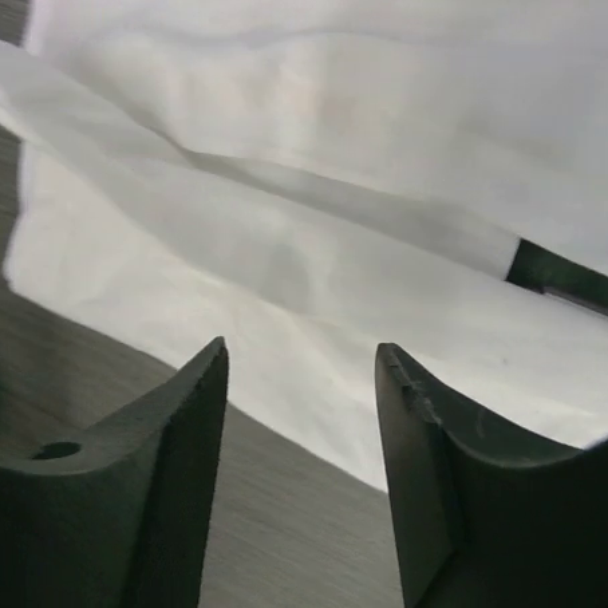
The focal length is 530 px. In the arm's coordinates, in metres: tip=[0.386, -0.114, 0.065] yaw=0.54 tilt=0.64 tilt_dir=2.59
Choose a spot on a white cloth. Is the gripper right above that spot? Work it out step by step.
White cloth: pixel (272, 149)
Where the gripper would land: (351, 297)
Error right in the image ≈ -0.031 m
Error up in the image ≈ 0.052 m
Image right, in the arm's axes = (cos(yaw), sin(yaw)) = (cos(0.54), sin(0.54)) = (0.858, 0.514)
Image up, in the arm's axes = (-sin(yaw), cos(yaw)) = (-0.514, 0.858)
Move = error right × image right + error up × image up = -0.031 × (0.858, 0.514) + 0.052 × (-0.514, 0.858) = (-0.053, 0.029) m
Target = tip + move = (0.386, -0.114) + (-0.053, 0.029) = (0.333, -0.085) m
Distance to move = √((-0.053)² + 0.029²) = 0.060 m
Lined up (within 0.02 m)? 0.060 ≥ 0.02, so no
